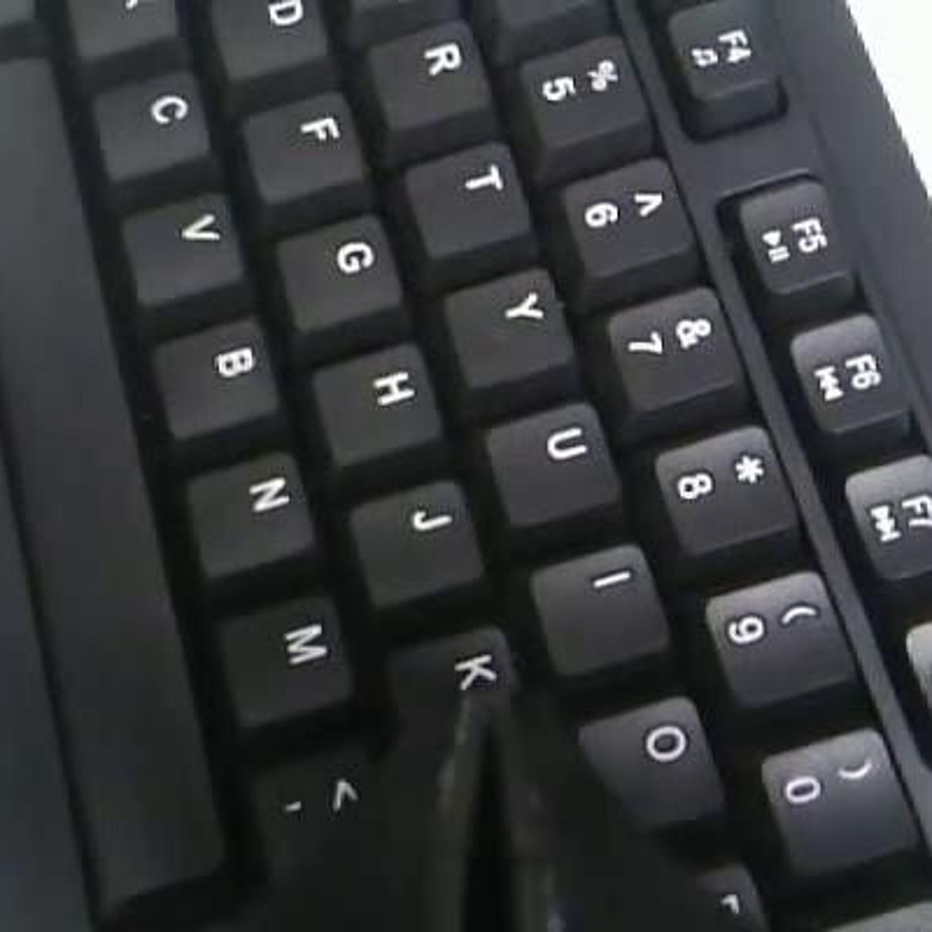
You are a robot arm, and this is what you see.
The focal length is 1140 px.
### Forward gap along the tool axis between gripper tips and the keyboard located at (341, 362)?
0.043 m.

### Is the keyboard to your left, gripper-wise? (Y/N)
Y.

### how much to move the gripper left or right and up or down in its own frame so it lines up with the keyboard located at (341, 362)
Left 0.018 m and up 0.041 m.

